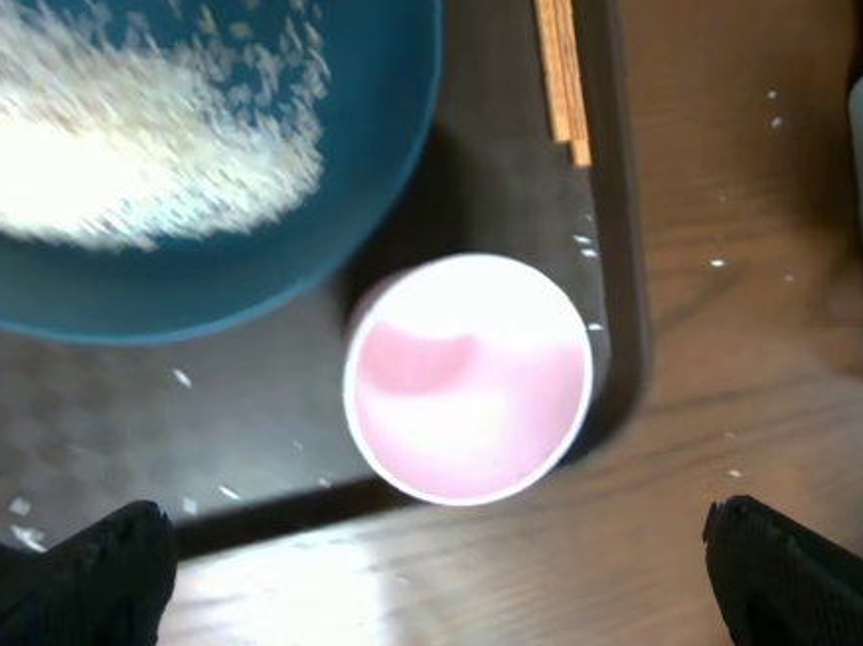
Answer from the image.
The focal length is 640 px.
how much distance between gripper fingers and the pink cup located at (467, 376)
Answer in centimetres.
17
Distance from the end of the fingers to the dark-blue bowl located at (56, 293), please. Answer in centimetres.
17
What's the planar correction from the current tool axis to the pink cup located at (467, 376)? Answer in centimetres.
1 right, 7 down
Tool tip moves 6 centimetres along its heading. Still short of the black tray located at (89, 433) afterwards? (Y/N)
Y
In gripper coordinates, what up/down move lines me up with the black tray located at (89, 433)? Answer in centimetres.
8 down
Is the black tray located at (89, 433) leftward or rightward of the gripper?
left
